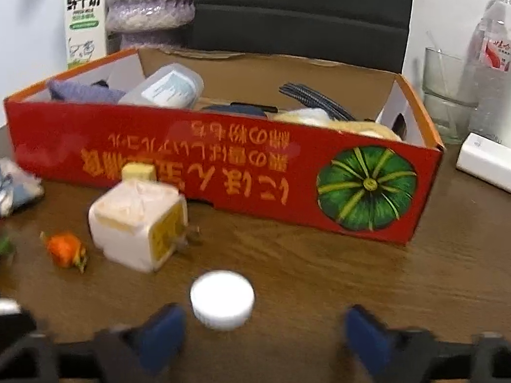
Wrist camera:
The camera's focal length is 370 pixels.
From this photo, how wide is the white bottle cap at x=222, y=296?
30 mm

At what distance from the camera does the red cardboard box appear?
209 mm

